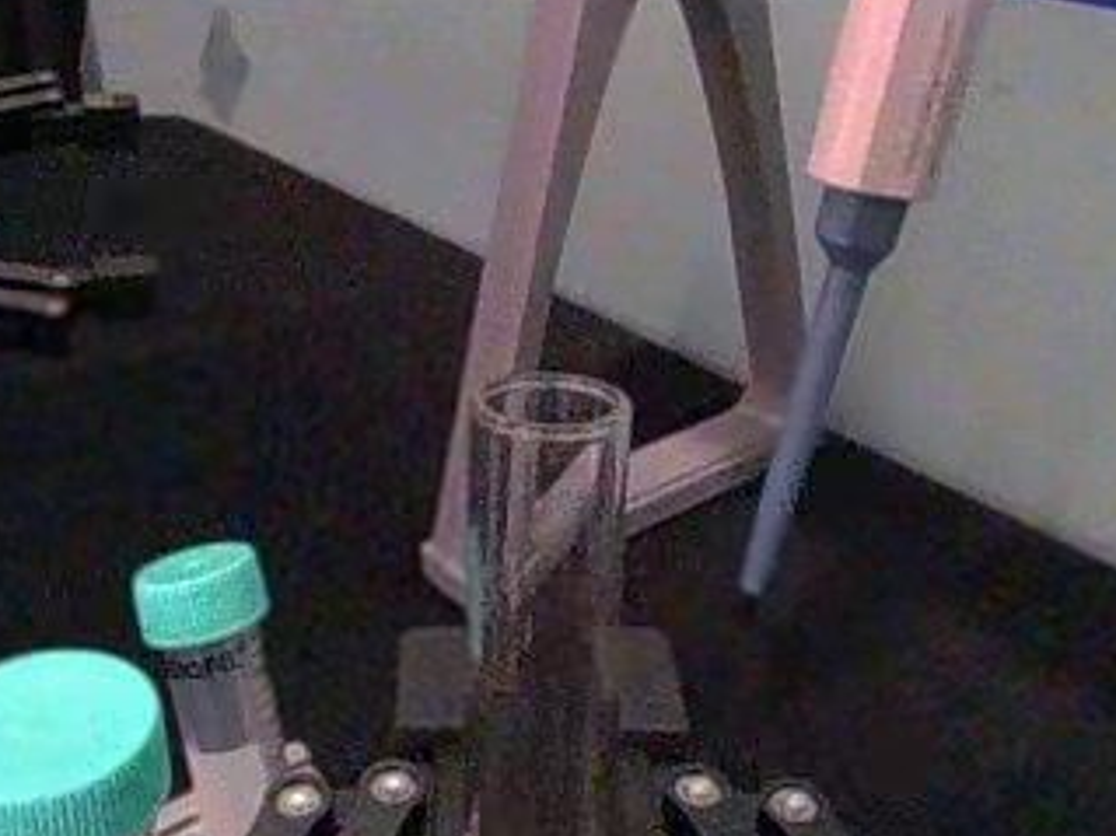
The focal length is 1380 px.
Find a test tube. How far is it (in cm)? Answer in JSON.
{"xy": [544, 533], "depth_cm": 13.9}
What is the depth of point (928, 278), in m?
0.474
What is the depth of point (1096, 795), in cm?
34.5
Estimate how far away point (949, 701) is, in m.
0.380
